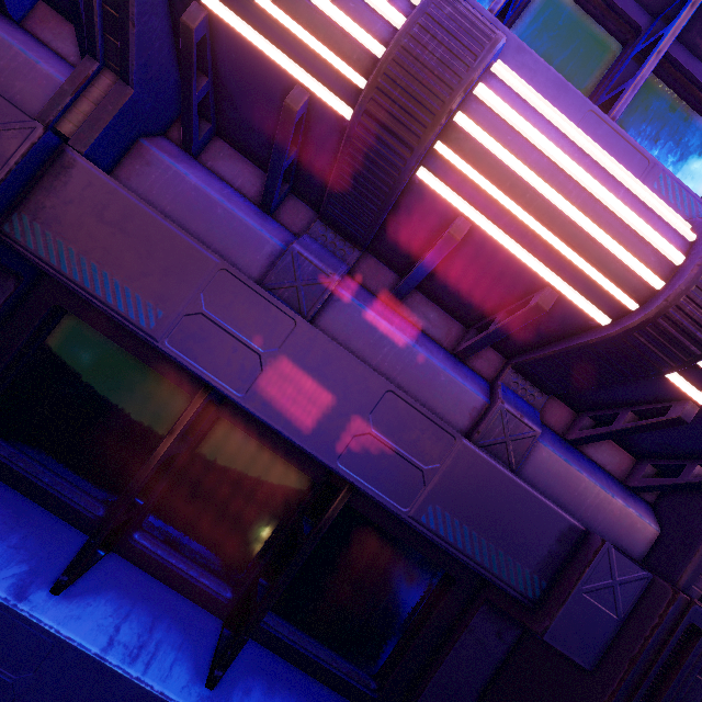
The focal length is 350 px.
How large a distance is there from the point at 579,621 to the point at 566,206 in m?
2.54

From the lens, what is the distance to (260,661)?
8.56ft

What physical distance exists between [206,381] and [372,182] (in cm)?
154

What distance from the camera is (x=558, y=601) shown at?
2.28 m

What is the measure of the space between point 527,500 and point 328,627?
1985mm

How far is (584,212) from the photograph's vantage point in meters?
1.81

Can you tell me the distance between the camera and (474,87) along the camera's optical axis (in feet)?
5.70

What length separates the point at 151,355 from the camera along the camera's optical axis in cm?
261

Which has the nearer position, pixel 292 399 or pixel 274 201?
pixel 292 399

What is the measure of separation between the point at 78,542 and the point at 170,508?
60 centimetres

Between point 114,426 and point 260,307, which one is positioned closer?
point 260,307

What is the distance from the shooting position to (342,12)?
1.66 m

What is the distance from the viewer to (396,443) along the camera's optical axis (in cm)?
226

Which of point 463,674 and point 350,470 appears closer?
point 350,470

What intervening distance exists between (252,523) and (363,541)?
36.8 inches

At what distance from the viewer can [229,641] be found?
8.39ft

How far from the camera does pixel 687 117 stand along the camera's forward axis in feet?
10.7

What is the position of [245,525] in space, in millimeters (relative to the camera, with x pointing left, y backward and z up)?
(863, -2863, -1427)

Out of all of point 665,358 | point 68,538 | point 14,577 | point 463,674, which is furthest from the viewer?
point 463,674

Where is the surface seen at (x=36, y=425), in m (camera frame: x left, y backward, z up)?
(2.41, -2.70, -0.57)

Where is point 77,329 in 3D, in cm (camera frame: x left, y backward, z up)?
(212, -272, 17)

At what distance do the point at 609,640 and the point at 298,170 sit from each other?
3.73 metres

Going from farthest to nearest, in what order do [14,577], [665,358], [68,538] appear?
[68,538]
[14,577]
[665,358]
